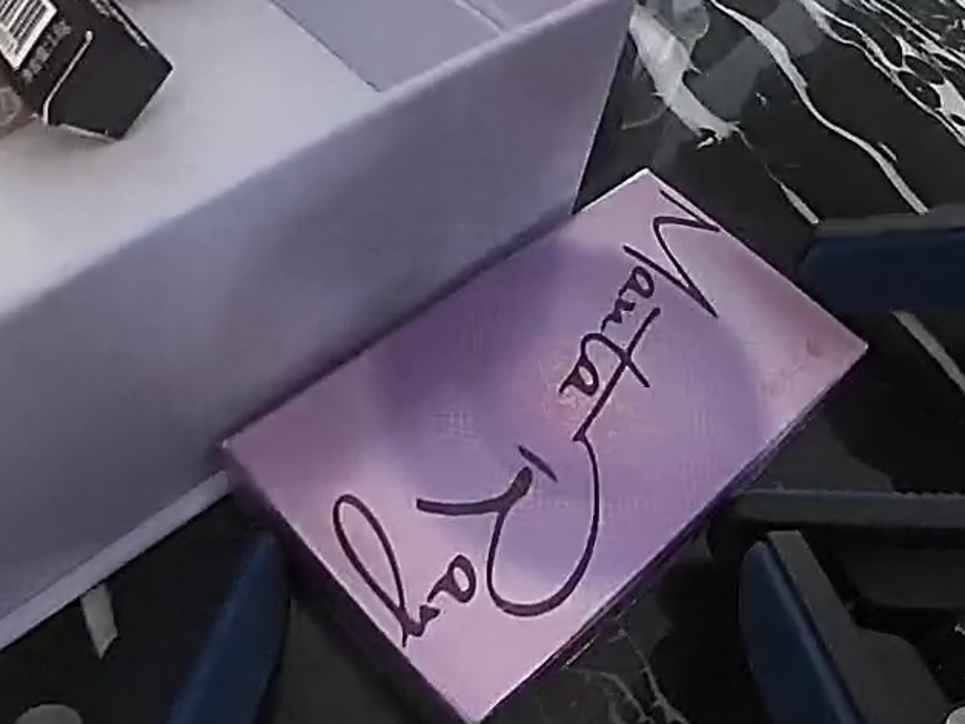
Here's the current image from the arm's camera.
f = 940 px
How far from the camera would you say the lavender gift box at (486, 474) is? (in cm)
Estimated at 12 cm.
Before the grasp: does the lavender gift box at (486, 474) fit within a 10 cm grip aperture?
yes
